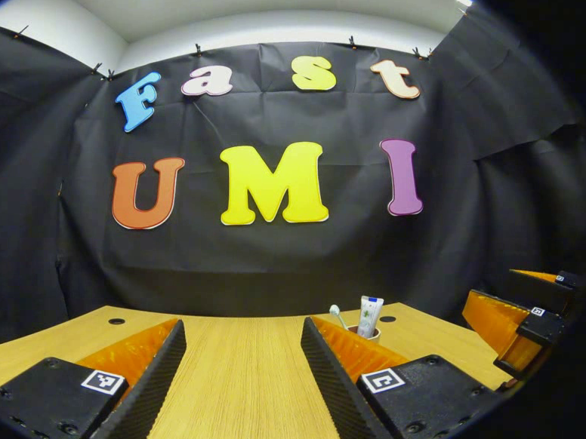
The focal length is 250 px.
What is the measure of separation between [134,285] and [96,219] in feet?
0.953

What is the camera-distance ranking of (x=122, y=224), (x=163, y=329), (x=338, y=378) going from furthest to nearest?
(x=122, y=224), (x=163, y=329), (x=338, y=378)

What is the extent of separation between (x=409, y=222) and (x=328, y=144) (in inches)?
15.22

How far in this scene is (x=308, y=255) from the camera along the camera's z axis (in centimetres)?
67.4

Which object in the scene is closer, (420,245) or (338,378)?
(338,378)

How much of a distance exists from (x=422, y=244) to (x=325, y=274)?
35.7 cm

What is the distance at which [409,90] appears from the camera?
0.827 metres

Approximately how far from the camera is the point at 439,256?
70.2 cm

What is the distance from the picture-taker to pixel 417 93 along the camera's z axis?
2.727ft

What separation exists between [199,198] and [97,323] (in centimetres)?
53.7

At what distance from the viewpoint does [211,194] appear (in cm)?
65.4

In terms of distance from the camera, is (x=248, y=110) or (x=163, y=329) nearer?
(x=163, y=329)

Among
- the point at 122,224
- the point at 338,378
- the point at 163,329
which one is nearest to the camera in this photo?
the point at 338,378

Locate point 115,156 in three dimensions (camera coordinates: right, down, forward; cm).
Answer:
(-60.3, -26.0, 64.5)

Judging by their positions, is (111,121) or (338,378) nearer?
(338,378)

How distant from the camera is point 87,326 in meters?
0.423

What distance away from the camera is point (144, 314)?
1.942ft

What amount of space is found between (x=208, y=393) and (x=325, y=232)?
540 mm

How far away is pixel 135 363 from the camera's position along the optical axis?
0.220ft

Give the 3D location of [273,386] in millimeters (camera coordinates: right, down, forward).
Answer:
(-16, 331, 328)

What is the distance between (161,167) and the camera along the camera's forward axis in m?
0.639

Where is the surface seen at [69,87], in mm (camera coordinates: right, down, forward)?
(-880, -663, 515)

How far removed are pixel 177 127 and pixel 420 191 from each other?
84.1 cm
